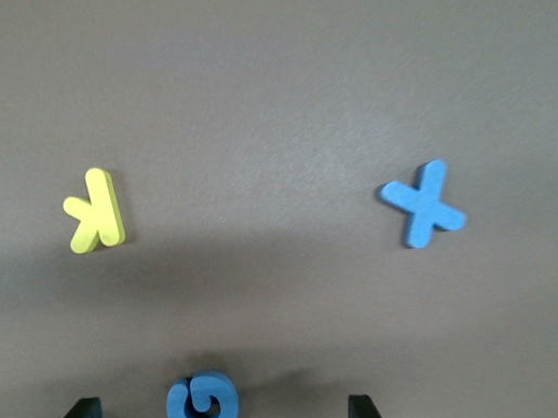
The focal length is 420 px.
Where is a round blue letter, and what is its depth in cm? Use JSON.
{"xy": [201, 407], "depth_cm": 18.2}
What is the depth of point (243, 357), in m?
0.19
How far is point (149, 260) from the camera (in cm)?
18.2
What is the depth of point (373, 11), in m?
0.17
